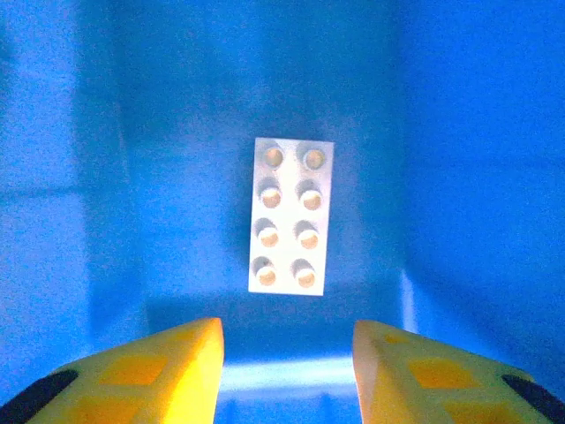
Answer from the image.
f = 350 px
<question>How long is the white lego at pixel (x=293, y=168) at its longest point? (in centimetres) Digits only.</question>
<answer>6.3</answer>
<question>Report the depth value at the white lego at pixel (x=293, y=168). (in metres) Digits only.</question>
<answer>0.137</answer>
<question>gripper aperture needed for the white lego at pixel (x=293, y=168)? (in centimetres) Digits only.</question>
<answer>3.1</answer>
